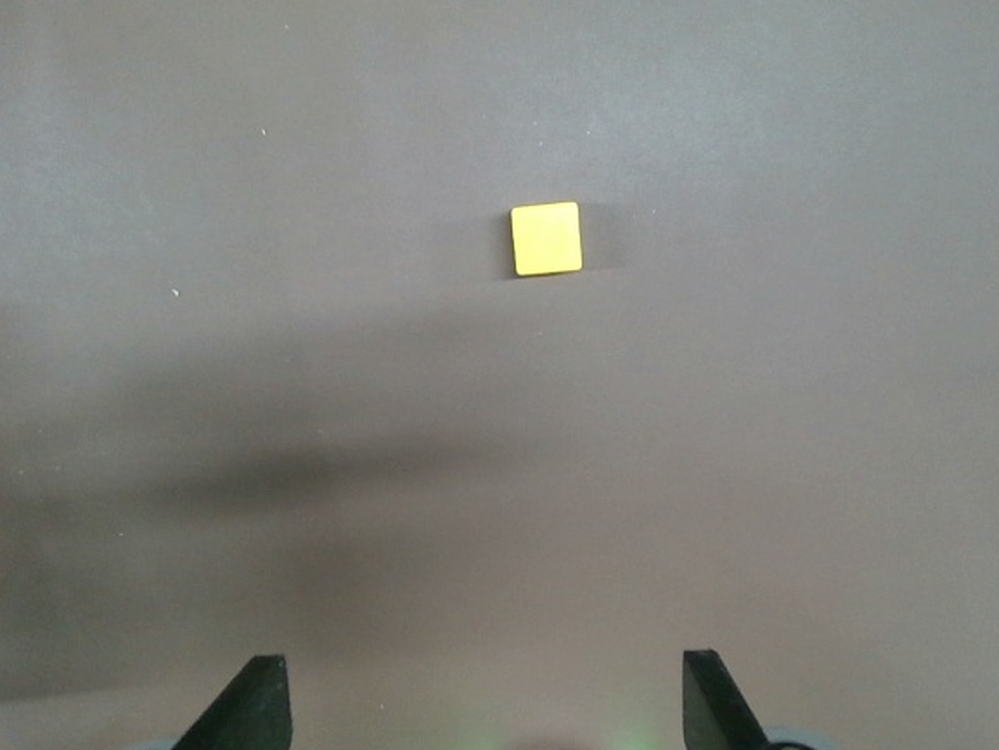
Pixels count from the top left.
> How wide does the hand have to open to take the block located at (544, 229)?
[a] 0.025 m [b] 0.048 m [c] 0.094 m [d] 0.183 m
b
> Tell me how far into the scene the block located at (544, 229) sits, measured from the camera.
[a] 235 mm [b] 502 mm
b
